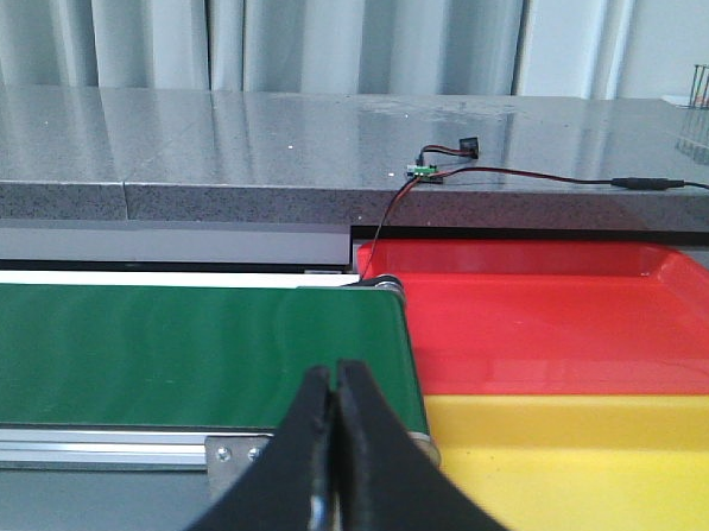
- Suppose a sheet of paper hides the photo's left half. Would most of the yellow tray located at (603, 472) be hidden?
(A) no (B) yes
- A
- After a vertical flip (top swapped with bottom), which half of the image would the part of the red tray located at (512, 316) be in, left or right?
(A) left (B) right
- B
